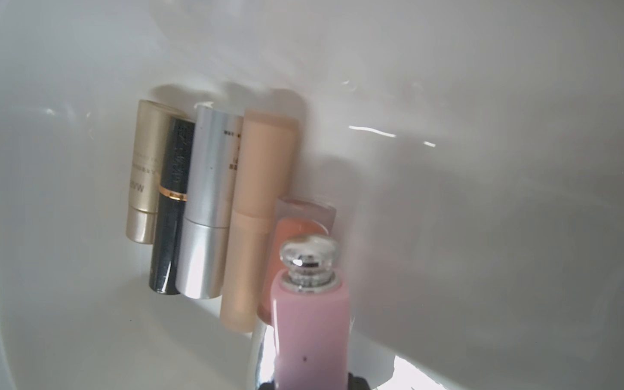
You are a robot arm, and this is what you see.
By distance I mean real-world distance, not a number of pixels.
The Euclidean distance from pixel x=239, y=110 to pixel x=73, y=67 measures 0.063 m.
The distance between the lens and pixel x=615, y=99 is 0.079 m.
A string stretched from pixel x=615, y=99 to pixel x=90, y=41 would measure 0.160 m.
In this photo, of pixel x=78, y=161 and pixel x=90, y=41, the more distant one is pixel x=78, y=161.
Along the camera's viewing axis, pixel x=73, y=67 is 0.108 m out.
